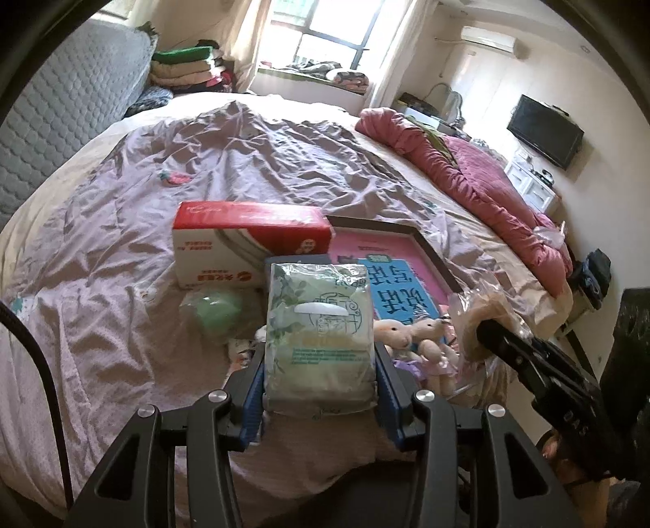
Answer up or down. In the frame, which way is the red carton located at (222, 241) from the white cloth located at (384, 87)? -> down
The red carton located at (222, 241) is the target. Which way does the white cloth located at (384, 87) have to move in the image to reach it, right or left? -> left
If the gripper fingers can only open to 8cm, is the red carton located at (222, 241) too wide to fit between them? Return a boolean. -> true
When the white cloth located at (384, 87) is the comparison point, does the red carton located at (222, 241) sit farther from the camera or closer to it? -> closer
